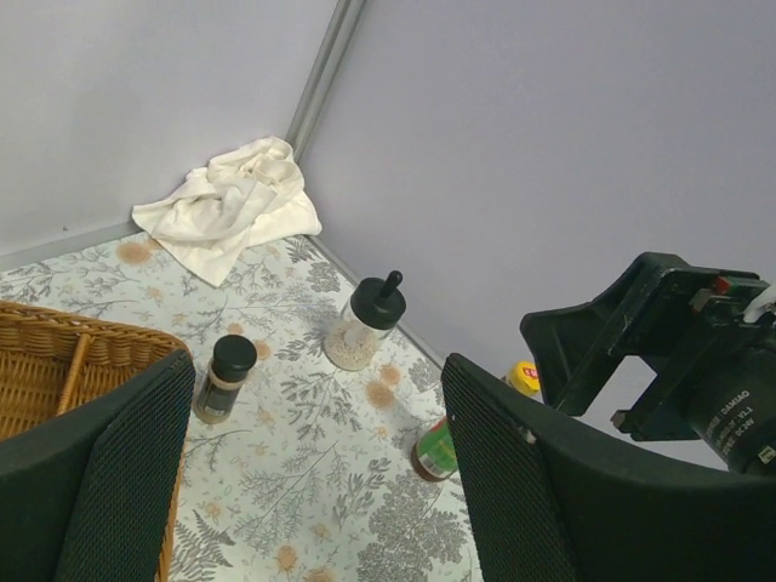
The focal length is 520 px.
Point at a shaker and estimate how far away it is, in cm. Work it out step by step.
Location: (376, 306)
Edge pixels: (345, 304), (389, 332)
Size in the image = √((389 − 345)² + (332 − 304)²) = 52 px
Real size ≈ 6.1 cm
Distance = focal length × real size / size in the image = 520 × 6.1 / 52 = 61.0 cm
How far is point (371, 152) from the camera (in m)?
0.77
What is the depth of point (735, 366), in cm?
23.4
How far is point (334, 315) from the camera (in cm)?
71.9
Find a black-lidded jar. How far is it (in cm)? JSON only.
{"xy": [233, 358], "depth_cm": 47.9}
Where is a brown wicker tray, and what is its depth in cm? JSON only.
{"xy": [20, 363], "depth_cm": 49.7}
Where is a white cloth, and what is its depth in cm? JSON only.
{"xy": [240, 206], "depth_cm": 67.9}
